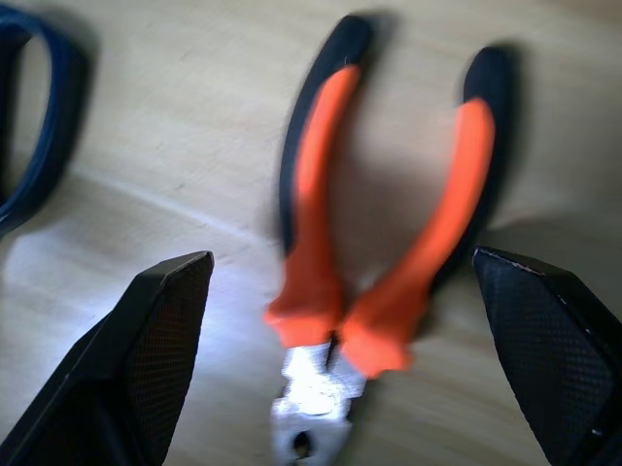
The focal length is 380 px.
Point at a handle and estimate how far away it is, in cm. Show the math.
Pixel: (305, 315)
Edge pixels: (300, 345), (333, 30)
Size in the image = sqrt((333 - 300)**2 + (345 - 30)**2) = 317 px
True size ~ 9.1 cm
Depth = focal length * true size / size in the image = 380 * 9.1 / 317 = 10.9 cm
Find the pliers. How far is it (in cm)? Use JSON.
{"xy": [340, 349], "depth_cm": 10.8}
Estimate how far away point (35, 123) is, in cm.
13.4
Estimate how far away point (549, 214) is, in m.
0.10
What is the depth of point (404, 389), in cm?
11.0
